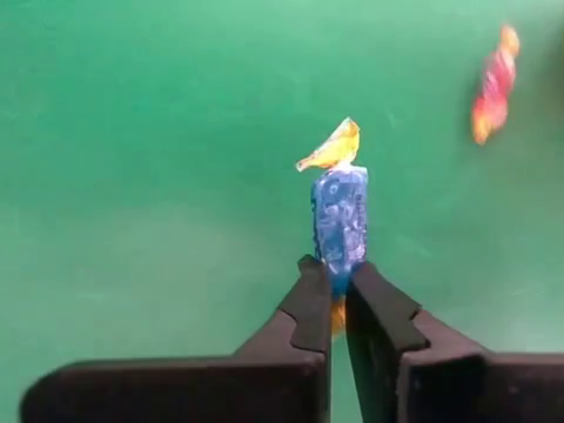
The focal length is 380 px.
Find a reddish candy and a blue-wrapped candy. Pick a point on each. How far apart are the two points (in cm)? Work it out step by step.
Reddish candy: at (494, 86), depth ≈ 18.6 cm
Blue-wrapped candy: at (338, 217), depth ≈ 9.9 cm
Gap in the image plane ≈ 10.5 cm
Depth gap = 18.6 - 9.9 = 8.7 cm
Total distance = √(gap in the image plane² + depth gap²) = √(10.5² + 8.7²) = 13.6 cm
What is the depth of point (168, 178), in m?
0.20
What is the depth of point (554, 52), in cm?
19.1
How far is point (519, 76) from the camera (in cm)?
19.1
